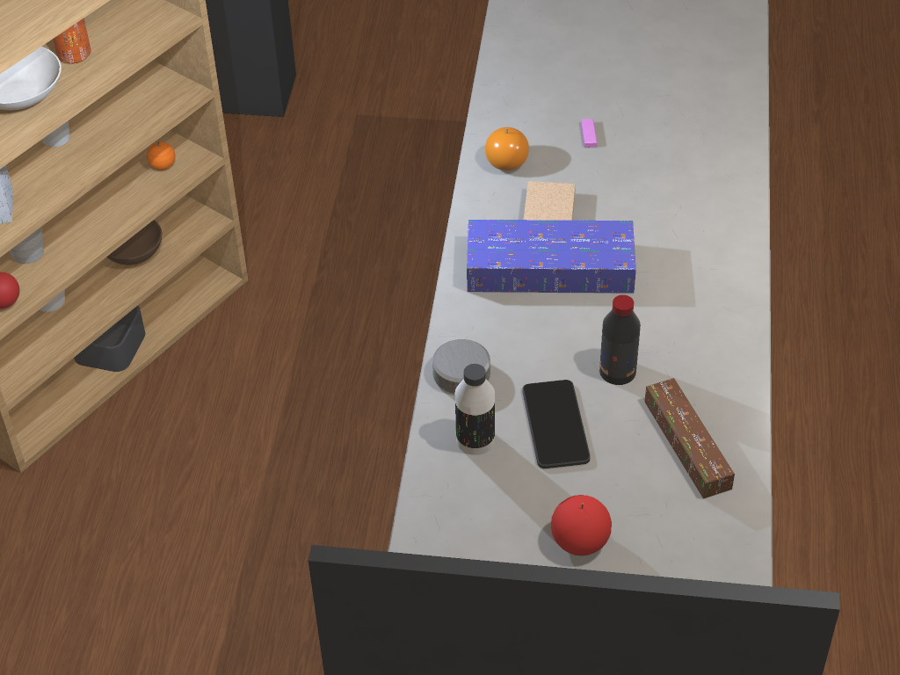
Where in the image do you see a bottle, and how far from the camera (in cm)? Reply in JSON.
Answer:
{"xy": [475, 411], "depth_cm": 230.1}

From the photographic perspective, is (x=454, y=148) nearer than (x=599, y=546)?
No

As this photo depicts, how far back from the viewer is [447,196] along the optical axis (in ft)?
13.322

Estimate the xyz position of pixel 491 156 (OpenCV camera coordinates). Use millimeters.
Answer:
(68, -296, 2746)

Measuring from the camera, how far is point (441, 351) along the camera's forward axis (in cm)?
245.9

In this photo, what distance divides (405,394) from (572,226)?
3.613ft

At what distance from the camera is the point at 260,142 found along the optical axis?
13.815 feet

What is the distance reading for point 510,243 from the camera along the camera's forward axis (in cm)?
258.6

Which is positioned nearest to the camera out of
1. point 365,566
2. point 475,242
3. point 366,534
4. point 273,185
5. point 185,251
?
point 365,566

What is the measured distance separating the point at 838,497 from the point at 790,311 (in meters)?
0.528

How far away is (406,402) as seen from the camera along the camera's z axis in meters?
3.614

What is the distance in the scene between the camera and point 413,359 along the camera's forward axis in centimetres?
370.0

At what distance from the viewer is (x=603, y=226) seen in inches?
102.69

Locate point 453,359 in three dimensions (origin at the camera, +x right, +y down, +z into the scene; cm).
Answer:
(0.4, 3.2, 244.8)

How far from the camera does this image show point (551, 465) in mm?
2346

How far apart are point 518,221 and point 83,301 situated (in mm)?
1299

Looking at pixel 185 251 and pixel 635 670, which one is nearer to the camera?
pixel 635 670

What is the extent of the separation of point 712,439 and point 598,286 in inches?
13.84
